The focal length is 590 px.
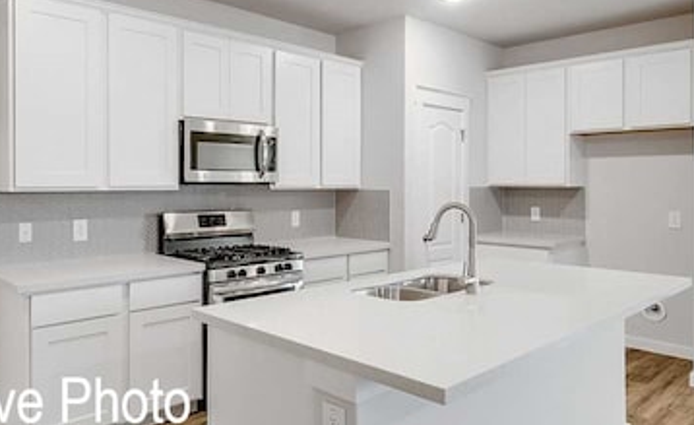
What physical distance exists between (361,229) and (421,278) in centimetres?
216

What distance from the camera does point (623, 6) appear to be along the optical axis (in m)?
4.43

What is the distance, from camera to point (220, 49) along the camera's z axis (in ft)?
12.3

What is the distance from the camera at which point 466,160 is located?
5247 mm

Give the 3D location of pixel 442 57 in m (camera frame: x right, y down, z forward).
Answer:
(0.79, -1.30, 4.94)

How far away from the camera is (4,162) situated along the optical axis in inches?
115

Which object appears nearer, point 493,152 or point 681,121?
point 681,121

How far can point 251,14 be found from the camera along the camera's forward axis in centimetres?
437

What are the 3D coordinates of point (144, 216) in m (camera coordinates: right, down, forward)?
(-1.31, 0.02, 3.77)

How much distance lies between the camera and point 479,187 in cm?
546

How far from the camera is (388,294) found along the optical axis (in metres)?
2.60

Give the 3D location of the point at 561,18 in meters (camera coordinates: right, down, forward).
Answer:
(1.69, -1.54, 4.75)

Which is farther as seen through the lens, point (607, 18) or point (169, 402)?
point (607, 18)

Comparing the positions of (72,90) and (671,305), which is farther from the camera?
(671,305)

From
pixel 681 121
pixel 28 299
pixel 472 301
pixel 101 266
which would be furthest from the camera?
pixel 681 121

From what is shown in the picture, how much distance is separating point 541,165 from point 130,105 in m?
3.49

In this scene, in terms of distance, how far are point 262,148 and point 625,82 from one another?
287 centimetres

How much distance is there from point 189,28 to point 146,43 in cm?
33

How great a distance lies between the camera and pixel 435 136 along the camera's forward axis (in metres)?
4.90

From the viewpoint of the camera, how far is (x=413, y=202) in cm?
466

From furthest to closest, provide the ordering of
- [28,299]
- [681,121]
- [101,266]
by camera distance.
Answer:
[681,121] → [101,266] → [28,299]

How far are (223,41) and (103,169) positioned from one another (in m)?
1.17

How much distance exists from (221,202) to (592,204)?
10.4ft
